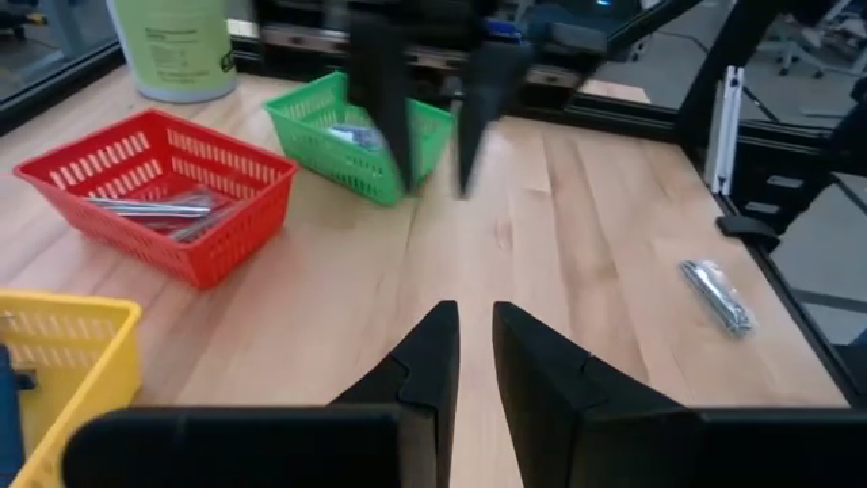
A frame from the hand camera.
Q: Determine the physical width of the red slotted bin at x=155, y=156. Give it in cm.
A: 15.4 cm.
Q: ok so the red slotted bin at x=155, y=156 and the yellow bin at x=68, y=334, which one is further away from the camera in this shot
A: The red slotted bin.
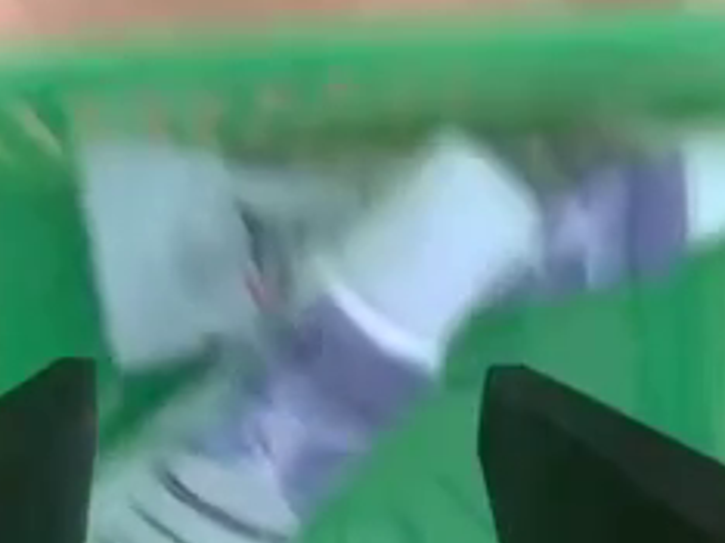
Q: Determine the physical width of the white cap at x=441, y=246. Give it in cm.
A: 1.7 cm.
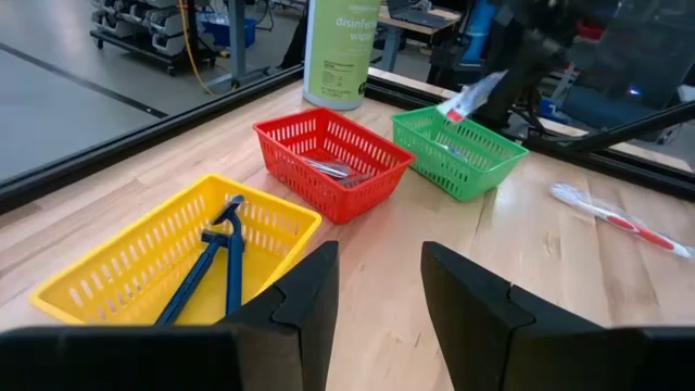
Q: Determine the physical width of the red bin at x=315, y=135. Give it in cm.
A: 16.3 cm.
